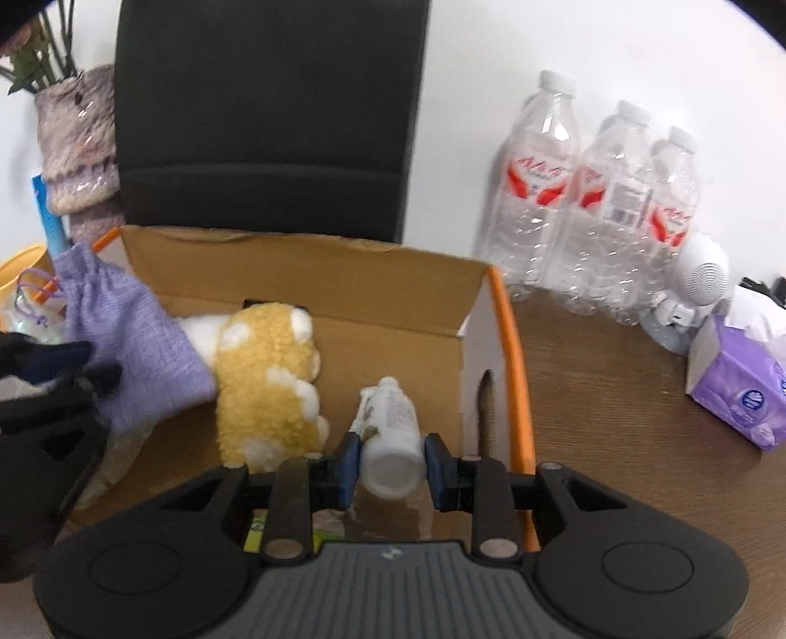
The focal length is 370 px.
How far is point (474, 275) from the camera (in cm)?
25.0
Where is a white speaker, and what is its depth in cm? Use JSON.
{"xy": [698, 284], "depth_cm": 27.9}
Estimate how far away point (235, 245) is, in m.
0.254
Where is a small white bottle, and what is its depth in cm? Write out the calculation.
Position in the image: (393, 432)
Opposite edges: (363, 443), (420, 433)
Size in pixels = √((420 - 363)² + (443 - 433)²) = 58 px
Physical size ≈ 2.2 cm
Distance from the camera = focal length × physical size / size in pixels = 370 × 2.2 / 58 = 14.0 cm
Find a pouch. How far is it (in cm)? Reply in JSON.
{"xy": [132, 338], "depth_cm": 15.5}
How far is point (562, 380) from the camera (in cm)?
27.3
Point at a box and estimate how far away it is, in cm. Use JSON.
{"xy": [315, 275], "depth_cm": 26.5}
